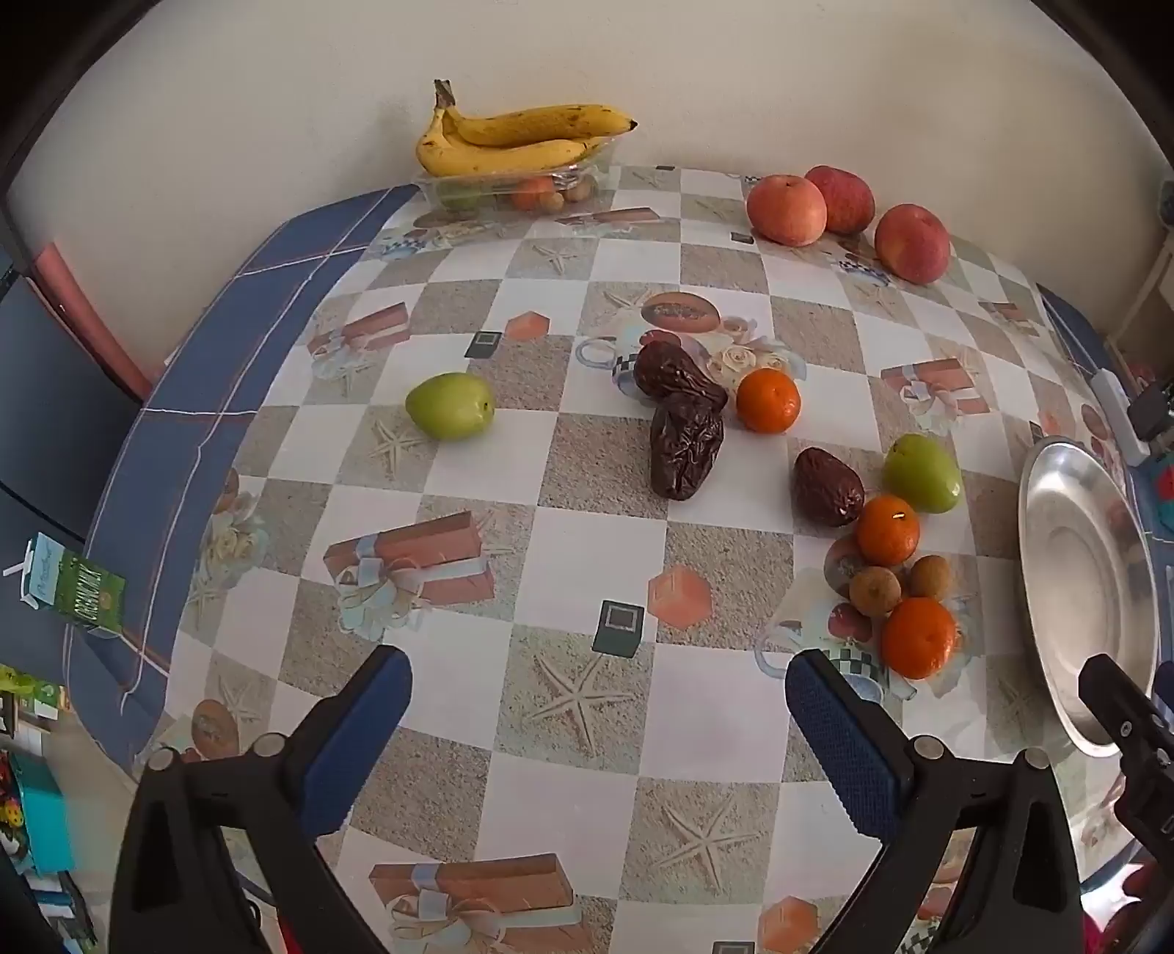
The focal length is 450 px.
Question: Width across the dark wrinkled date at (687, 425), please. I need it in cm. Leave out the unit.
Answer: 3.3

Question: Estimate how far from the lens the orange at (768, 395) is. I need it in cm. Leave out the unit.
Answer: 21.0

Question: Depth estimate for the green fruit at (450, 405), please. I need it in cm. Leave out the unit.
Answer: 21.5

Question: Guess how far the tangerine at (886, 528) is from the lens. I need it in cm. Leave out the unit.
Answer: 17.9

